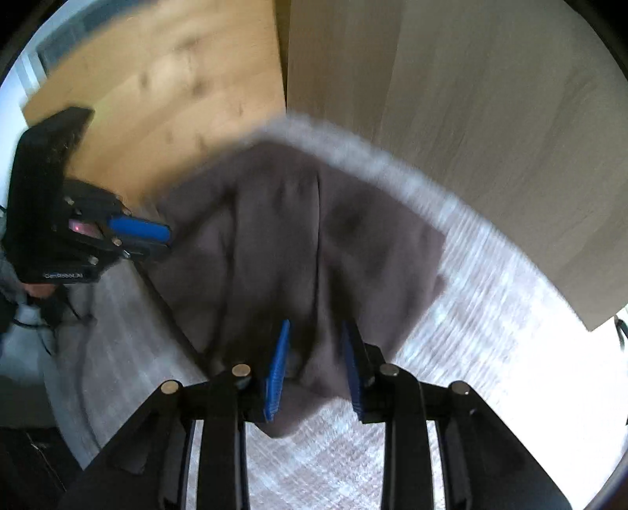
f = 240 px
How far does point <449, 356> lie from the point of view of this shot?
(A) 4.8 inches (B) 7.5 inches
Answer:
B
Pick the farther one: the pale mat at <490, 282> or point <467, 183>.
(A) point <467, 183> (B) the pale mat at <490, 282>
Answer:
A
At what distance from the camera does the wooden panel at <490, 117> appear?
(A) 5.2 inches (B) 3.6 inches (C) 7.5 inches
Answer:
C
Point <193, 99> or point <361, 299>: which one is farther away from the camera?
(A) point <361, 299> (B) point <193, 99>
Answer:
B
Need the closer of point <165, 109> and point <353, 310> to the camera.
(A) point <353, 310> (B) point <165, 109>
Answer:
A
